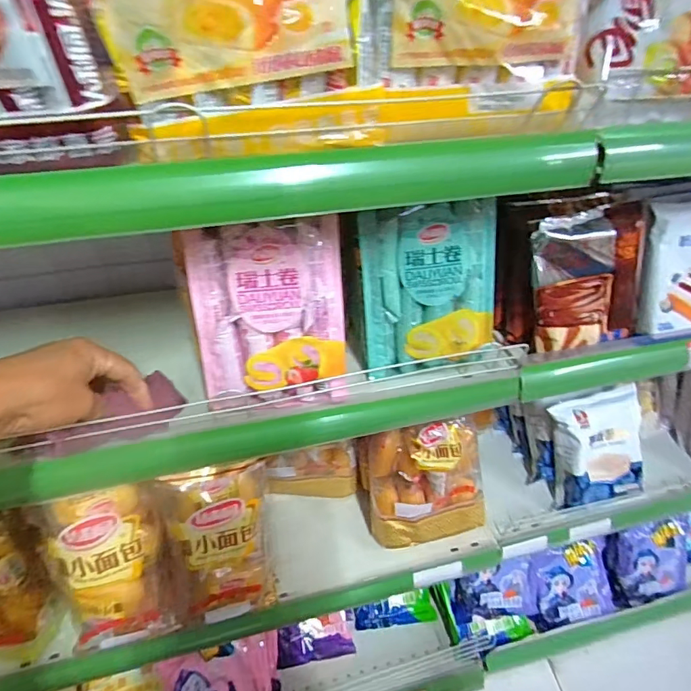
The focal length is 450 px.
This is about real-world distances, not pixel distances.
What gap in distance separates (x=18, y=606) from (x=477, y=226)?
24.84 inches

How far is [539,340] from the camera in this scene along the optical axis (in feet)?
1.65

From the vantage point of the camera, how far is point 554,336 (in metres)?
0.49

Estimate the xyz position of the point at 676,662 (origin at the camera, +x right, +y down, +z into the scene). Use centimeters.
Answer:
(77.1, 73.6, 106.9)

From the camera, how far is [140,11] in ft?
0.81

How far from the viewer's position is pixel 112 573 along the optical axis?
1.532 ft

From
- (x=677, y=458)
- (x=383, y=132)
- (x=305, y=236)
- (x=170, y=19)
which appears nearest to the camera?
(x=170, y=19)

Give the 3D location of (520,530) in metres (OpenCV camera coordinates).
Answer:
(0.249, 0.261, 0.651)

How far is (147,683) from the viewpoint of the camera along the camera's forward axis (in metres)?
0.70

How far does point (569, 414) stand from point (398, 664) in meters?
0.51

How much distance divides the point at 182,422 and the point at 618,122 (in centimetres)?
46.7

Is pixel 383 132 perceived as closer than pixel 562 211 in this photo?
Yes

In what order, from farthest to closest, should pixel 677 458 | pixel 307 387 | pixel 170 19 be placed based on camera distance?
pixel 677 458 → pixel 307 387 → pixel 170 19

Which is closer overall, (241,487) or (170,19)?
(170,19)

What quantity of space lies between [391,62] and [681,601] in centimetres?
129.4

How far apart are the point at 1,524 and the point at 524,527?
63.8 centimetres

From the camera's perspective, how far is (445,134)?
0.33 m

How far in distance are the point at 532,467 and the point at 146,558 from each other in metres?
0.56

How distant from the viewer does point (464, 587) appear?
77.4 centimetres

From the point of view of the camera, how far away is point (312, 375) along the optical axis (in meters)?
0.45

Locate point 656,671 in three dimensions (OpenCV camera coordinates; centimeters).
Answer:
(74.5, 77.7, 110.0)

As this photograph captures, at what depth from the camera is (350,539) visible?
67.2 cm

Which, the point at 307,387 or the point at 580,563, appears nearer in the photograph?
the point at 307,387
